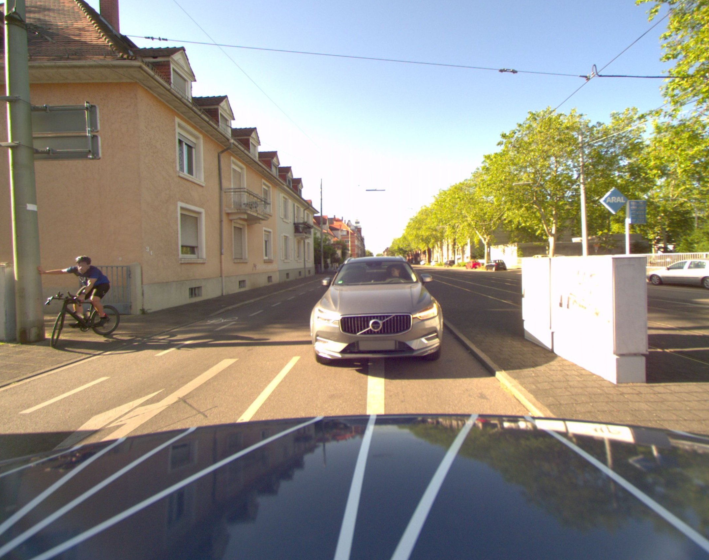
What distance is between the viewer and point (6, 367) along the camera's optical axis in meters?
5.56

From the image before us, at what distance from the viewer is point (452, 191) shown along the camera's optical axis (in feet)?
151

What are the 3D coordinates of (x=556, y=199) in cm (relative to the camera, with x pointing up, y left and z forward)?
(775, -1946, 2723)

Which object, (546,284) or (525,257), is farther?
(525,257)

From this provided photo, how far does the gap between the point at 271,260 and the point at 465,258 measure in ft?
193

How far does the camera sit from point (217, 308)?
1168cm

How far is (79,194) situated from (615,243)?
52939mm

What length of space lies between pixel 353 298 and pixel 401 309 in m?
0.97

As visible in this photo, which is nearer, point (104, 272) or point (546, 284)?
point (546, 284)

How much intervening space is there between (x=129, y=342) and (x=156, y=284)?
12.1 ft

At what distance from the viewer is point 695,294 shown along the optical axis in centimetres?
1172

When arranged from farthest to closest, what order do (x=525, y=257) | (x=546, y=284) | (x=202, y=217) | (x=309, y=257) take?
(x=525, y=257) > (x=309, y=257) > (x=202, y=217) > (x=546, y=284)

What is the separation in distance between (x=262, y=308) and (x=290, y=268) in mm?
13971

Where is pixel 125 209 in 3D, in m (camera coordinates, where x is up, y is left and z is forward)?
(2.18, 6.98, 9.58)

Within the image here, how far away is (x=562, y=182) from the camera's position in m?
25.9

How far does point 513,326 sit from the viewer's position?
6.63 metres

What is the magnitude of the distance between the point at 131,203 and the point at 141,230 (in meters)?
0.85

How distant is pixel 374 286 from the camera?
23.9 ft

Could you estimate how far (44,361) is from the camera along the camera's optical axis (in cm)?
592

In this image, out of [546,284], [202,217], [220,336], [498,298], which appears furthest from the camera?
[202,217]

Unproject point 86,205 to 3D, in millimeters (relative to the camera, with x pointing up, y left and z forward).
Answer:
(2304, 8187, 9679)

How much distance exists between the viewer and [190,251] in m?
12.9
